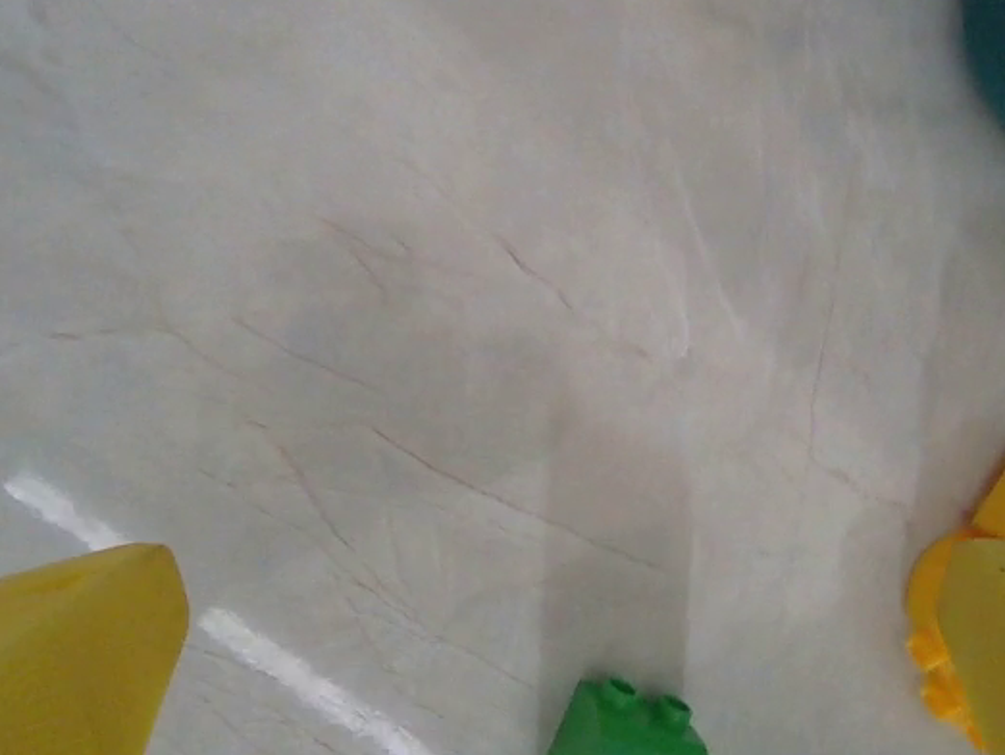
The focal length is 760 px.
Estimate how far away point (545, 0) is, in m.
0.184
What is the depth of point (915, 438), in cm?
21.6
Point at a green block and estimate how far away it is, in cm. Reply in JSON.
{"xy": [611, 719], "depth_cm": 18.0}
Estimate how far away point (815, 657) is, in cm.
21.1
